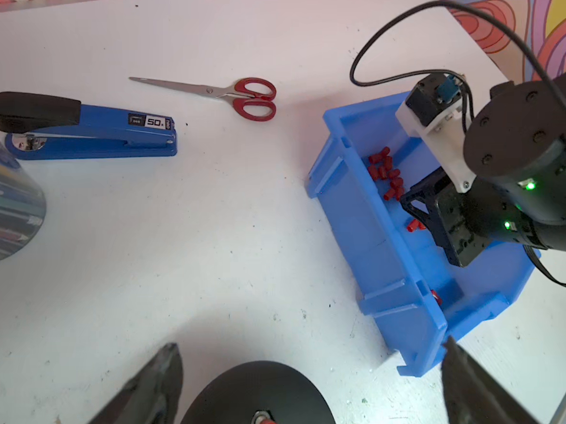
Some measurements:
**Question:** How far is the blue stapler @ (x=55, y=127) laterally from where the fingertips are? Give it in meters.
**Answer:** Left: 0.232 m.

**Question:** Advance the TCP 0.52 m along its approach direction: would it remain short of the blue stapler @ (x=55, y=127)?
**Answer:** Nope.

